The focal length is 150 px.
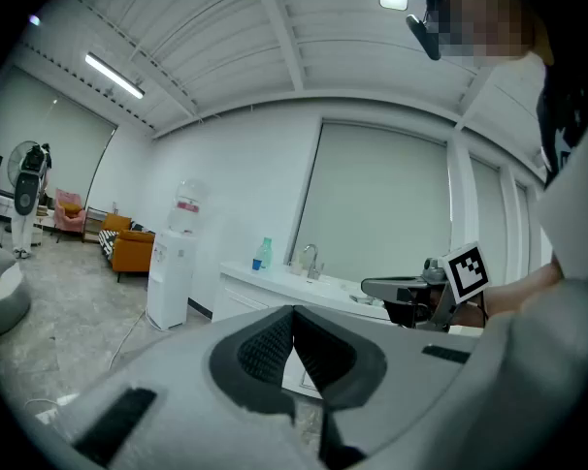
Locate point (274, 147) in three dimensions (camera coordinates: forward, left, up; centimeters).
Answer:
(146.7, 21.7, 96.5)

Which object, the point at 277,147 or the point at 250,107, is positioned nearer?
the point at 277,147

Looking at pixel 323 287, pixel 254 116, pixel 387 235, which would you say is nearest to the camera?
pixel 323 287

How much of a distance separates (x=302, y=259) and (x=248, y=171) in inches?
43.60

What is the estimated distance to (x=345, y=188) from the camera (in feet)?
4.498

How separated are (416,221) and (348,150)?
3.325ft

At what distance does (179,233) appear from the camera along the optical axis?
1.048m

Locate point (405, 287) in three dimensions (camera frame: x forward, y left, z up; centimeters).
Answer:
(15.5, -14.1, -6.6)

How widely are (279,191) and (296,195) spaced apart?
0.171m

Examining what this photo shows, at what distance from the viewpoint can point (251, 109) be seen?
1.673 metres

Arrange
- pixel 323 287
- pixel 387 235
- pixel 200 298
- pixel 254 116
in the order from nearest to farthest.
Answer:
pixel 323 287
pixel 387 235
pixel 200 298
pixel 254 116

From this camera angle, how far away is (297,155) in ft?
4.518

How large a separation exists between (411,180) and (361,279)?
1.129m

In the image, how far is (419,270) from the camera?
3.608ft

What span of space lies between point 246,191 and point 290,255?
80.0 cm

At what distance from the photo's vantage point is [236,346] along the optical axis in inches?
2.14

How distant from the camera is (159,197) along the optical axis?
6.425 ft

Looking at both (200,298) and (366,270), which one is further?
(200,298)

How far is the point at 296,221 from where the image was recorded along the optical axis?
134.8cm

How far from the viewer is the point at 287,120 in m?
1.498

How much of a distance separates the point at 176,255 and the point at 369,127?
238.4 centimetres

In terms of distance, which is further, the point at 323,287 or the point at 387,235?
the point at 387,235

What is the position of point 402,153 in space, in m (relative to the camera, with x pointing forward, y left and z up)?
(1.278, -1.191, 0.894)
